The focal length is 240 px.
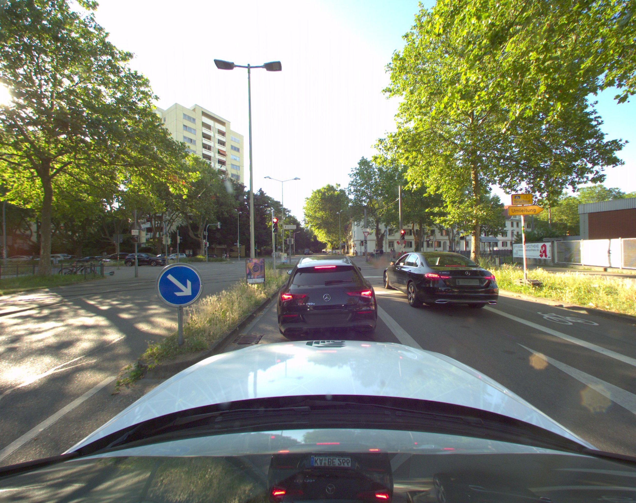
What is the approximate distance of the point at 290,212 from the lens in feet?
226

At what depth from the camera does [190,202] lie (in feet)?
121

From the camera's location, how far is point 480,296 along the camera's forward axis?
5.21 meters

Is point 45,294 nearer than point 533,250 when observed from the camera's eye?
Yes

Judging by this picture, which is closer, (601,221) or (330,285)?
(330,285)

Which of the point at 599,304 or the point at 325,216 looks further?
the point at 325,216

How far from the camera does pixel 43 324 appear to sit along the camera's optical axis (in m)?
5.58

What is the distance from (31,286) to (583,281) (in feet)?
77.1

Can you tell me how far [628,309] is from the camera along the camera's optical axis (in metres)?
5.30

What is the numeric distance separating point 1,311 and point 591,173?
25813 millimetres

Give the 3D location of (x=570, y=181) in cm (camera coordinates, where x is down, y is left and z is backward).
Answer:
(-418, -1528, -1464)

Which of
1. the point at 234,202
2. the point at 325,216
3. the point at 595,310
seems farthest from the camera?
the point at 325,216

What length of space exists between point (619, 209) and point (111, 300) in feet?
107

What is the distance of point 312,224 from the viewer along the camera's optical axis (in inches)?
2674

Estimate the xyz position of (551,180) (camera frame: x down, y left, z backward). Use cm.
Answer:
(-412, -1379, -1434)

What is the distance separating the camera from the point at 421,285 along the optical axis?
5682 mm

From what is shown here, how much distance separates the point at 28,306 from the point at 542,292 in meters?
16.1

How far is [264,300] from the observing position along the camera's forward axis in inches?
275

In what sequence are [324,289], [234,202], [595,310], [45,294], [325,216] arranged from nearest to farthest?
[324,289] → [595,310] → [45,294] → [234,202] → [325,216]

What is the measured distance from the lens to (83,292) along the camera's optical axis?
401 inches

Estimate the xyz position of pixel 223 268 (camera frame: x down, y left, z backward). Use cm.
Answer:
(170, 934, -2258)

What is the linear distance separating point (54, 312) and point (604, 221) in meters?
33.4

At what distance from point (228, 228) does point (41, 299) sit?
1825 inches
